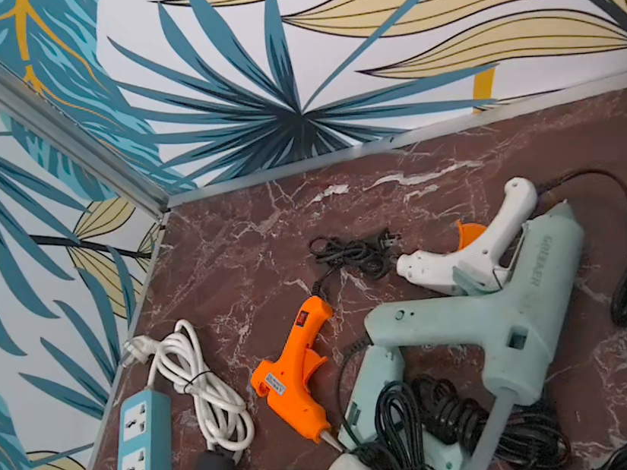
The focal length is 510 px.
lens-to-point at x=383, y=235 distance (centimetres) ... 50.6
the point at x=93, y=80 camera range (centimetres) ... 63.7
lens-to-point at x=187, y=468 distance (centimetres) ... 53.0
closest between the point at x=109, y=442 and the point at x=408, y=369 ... point at x=408, y=369
